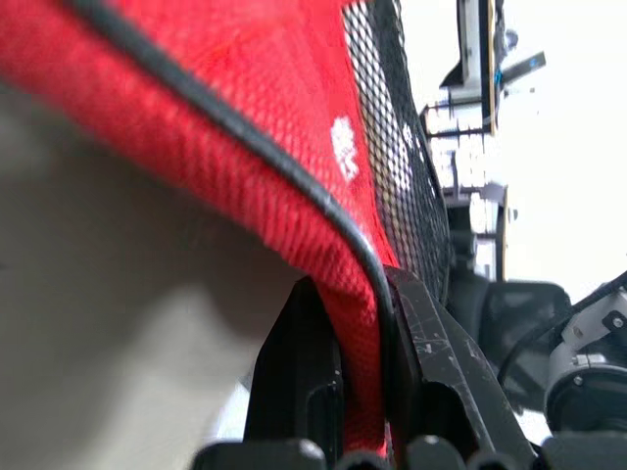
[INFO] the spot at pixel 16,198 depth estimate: 66 millimetres
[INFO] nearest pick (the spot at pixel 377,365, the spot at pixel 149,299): The spot at pixel 377,365
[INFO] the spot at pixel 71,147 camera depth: 73 millimetres
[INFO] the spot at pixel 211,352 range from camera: 107 millimetres
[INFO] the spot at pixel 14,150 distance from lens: 65 millimetres
